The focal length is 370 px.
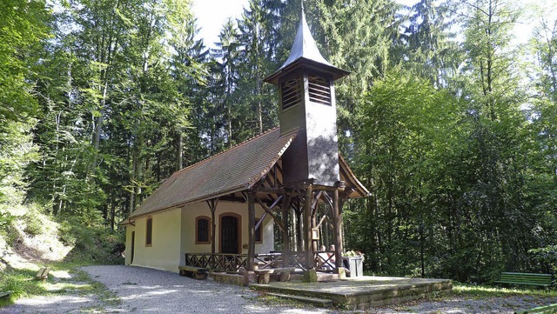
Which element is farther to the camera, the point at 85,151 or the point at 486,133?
the point at 85,151

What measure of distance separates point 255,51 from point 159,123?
29.1 ft

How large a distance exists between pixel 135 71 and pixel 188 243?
1434 cm

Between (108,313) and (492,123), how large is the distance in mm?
12982

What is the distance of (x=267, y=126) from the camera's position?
25500mm

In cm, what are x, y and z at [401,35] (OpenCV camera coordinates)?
(806, -798, 2448)

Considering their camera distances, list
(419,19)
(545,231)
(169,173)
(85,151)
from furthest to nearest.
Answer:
(169,173), (419,19), (85,151), (545,231)

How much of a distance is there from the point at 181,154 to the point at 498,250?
19.7 meters

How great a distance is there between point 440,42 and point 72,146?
2297 centimetres

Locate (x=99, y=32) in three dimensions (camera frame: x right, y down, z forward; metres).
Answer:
(-10.60, -7.38, 22.17)

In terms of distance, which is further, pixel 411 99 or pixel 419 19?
pixel 419 19

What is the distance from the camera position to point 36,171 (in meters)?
18.9

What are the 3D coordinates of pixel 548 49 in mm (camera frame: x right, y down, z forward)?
(10840, -4329, 15000)

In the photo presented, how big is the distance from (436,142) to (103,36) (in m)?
19.8

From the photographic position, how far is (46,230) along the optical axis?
18.2m

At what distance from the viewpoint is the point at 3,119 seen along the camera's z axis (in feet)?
37.8

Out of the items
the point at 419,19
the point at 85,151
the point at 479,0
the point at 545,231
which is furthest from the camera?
the point at 419,19

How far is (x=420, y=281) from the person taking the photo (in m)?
9.04

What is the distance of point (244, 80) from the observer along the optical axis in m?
23.0

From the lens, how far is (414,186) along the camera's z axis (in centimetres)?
1599

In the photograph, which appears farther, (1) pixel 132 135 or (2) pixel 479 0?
(1) pixel 132 135

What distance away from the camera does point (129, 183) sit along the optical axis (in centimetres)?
2814

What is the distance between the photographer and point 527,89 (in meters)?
14.7
